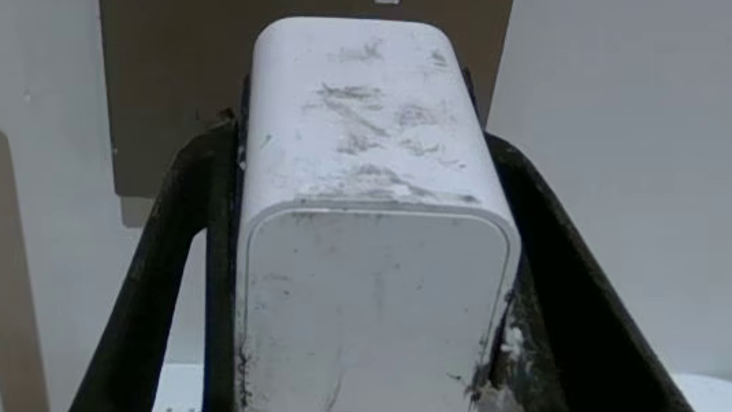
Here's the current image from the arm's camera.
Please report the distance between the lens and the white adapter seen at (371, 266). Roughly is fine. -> 10 centimetres
